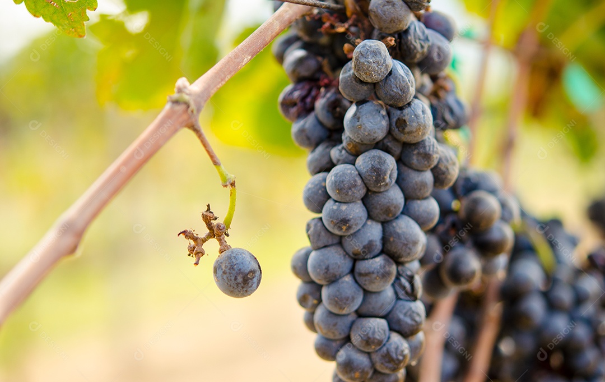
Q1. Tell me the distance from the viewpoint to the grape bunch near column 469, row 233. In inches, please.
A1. 9.8 inches

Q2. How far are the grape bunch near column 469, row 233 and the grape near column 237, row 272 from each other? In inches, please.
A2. 4.3 inches

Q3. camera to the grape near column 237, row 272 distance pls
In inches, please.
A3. 6.8 inches

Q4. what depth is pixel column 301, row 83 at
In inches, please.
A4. 8.5 inches

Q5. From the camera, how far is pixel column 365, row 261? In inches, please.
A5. 7.6 inches

